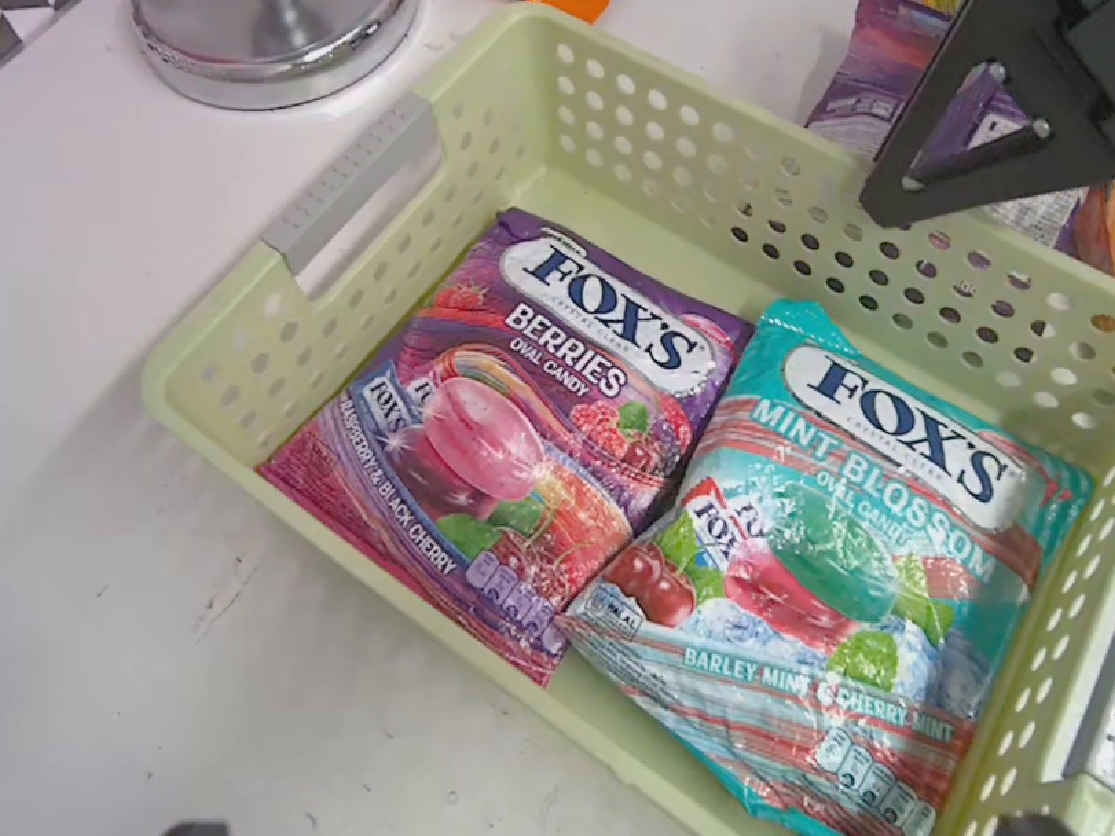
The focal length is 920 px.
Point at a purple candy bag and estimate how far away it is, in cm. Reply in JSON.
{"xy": [491, 455], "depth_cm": 33.9}
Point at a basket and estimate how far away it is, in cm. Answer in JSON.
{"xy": [554, 124], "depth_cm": 41.8}
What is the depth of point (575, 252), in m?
0.394
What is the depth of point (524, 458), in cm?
34.0
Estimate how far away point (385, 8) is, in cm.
48.8
